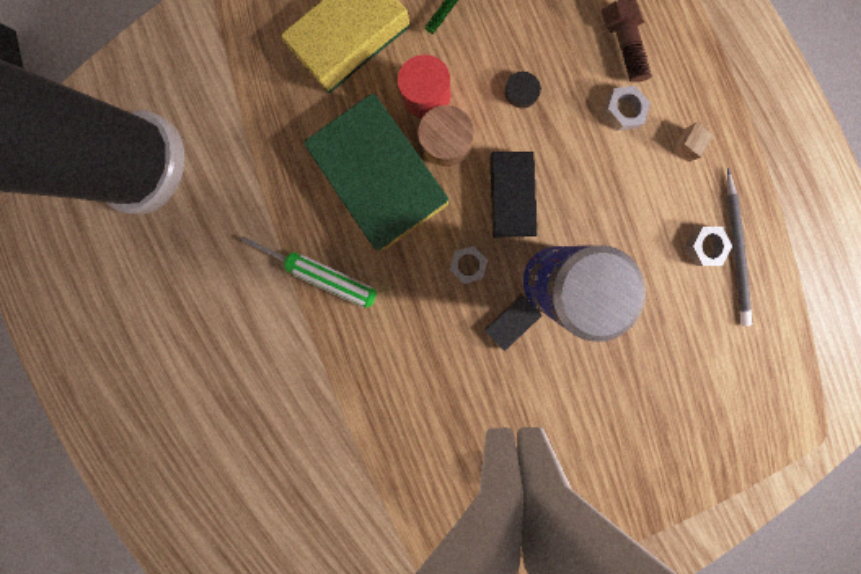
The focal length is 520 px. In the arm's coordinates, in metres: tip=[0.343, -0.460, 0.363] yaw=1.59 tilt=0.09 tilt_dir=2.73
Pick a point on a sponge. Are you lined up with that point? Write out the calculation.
Sponge: pixel (375, 172)
Spot straight below the gripper: (473, 316)
Offset right in the image ≈ -0.071 m
Offset up in the image ≈ 0.107 m
Image right, in the arm's axes = (cos(yaw), sin(yaw)) = (cos(1.59), sin(1.59)) = (-0.019, 1.000)
Image up, in the arm's axes = (-sin(yaw), cos(yaw)) = (-1.000, -0.019)
Move = offset right · image right + offset up · image up = -0.071 · (-0.019, 1.000) + 0.107 · (-1.000, -0.019) = (-0.106, -0.073) m
New position = tip + move = (0.343, -0.460) + (-0.106, -0.073) = (0.237, -0.533) m
Distance to move = √((-0.106)² + (-0.073)²) = 0.129 m
Lined up (within 0.02 m)? 0.129 ≥ 0.02, so no
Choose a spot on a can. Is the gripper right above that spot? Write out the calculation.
Can: pixel (586, 289)
Spot straight below the gripper: (473, 316)
Offset right in the image ≈ 0.056 m
Offset up in the image ≈ 0.031 m
Image right, in the arm's axes = (cos(yaw), sin(yaw)) = (cos(1.59), sin(1.59)) = (-0.019, 1.000)
Image up, in the arm's axes = (-sin(yaw), cos(yaw)) = (-1.000, -0.019)
Move = offset right · image right + offset up · image up = 0.056 · (-0.019, 1.000) + 0.031 · (-1.000, -0.019) = (-0.032, 0.055) m
New position = tip + move = (0.343, -0.460) + (-0.032, 0.055) = (0.311, -0.405) m
Distance to move = √((-0.032)² + 0.055²) = 0.064 m
Lined up (within 0.02 m)? 0.064 ≥ 0.02, so no
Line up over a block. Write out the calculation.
Block: pixel (512, 322)
Spot straight below the gripper: (473, 316)
Offset right in the image ≈ 0.030 m
Offset up in the image ≈ -0.004 m
Image right, in the arm's axes = (cos(yaw), sin(yaw)) = (cos(1.59), sin(1.59)) = (-0.019, 1.000)
Image up, in the arm's axes = (-sin(yaw), cos(yaw)) = (-1.000, -0.019)
Move = offset right · image right + offset up · image up = 0.030 · (-0.019, 1.000) + (-0.004) · (-1.000, -0.019) = (0.003, 0.030) m
New position = tip + move = (0.343, -0.460) + (0.003, 0.030) = (0.346, -0.430) m
Distance to move = √(0.003² + 0.030²) = 0.030 m
Lined up to begin with (within 0.02 m)? 0.030 ≥ 0.02, so no
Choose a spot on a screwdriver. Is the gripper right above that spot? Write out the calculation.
Screwdriver: pixel (323, 276)
Spot straight below the gripper: (473, 316)
Offset right in the image ≈ -0.113 m
Offset up in the image ≈ 0.031 m
Image right, in the arm's axes = (cos(yaw), sin(yaw)) = (cos(1.59), sin(1.59)) = (-0.019, 1.000)
Image up, in the arm's axes = (-sin(yaw), cos(yaw)) = (-1.000, -0.019)
Move = offset right · image right + offset up · image up = -0.113 · (-0.019, 1.000) + 0.031 · (-1.000, -0.019) = (-0.029, -0.114) m
New position = tip + move = (0.343, -0.460) + (-0.029, -0.114) = (0.314, -0.574) m
Distance to move = √((-0.029)² + (-0.114)²) = 0.118 m
Lined up (within 0.02 m)? 0.118 ≥ 0.02, so no
